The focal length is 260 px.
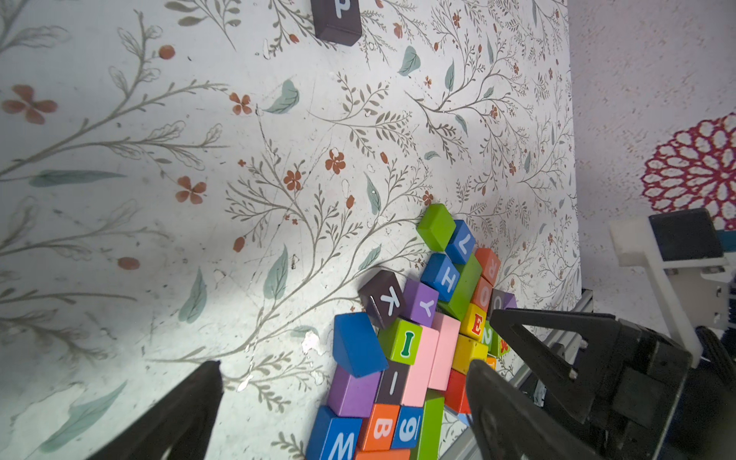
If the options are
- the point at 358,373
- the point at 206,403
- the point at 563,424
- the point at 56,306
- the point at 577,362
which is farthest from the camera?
the point at 563,424

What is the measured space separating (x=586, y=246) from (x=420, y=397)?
0.549m

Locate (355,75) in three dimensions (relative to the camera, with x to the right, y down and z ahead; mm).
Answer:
(0, -111, 200)

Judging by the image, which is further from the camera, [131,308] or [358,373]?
[358,373]

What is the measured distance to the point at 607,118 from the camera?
0.493 metres

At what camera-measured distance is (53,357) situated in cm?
10.8

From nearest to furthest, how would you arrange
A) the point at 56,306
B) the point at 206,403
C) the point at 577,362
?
the point at 206,403
the point at 56,306
the point at 577,362

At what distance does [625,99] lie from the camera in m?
0.472

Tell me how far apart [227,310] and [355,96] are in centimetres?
16.7

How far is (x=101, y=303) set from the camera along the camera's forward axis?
11.7cm

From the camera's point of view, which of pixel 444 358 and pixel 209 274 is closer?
pixel 209 274

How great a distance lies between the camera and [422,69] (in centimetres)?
24.6

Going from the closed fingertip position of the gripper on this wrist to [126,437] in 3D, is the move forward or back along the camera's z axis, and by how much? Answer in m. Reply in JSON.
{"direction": "back", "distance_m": 0.038}

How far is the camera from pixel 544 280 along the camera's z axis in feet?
1.367

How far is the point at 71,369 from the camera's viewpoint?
111mm

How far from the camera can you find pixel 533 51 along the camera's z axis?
0.389 metres

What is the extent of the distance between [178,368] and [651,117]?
2.408ft

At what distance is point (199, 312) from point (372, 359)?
112 millimetres

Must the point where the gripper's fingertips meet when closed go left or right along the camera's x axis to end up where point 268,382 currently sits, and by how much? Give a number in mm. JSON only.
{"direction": "left", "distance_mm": 54}

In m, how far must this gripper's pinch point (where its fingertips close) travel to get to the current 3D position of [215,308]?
0.092

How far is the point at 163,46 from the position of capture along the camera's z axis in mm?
131

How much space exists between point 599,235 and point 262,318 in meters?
0.669

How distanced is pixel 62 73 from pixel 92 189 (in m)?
0.048

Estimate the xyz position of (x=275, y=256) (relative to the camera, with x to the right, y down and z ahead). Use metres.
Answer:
(-0.051, 0.017, 0.164)

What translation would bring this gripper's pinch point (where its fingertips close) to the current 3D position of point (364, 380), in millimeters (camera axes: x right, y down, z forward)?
(6, 51, 88)

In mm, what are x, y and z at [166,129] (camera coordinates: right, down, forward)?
(-97, -47, 132)

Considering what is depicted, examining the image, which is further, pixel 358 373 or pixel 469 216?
pixel 469 216
